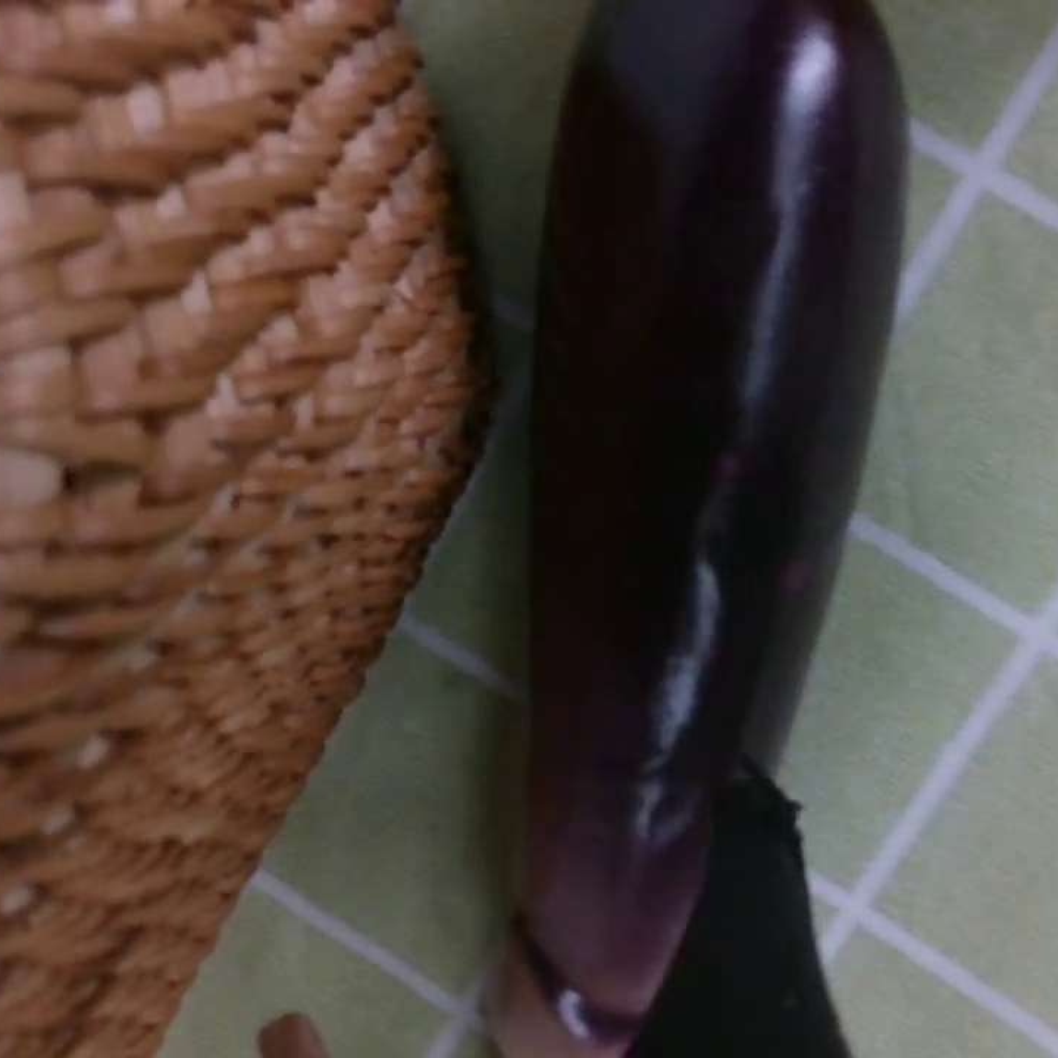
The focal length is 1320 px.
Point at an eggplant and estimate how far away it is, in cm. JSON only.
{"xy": [726, 196], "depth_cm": 14.0}
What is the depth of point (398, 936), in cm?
19.8
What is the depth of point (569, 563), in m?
0.15
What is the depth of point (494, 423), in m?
0.18
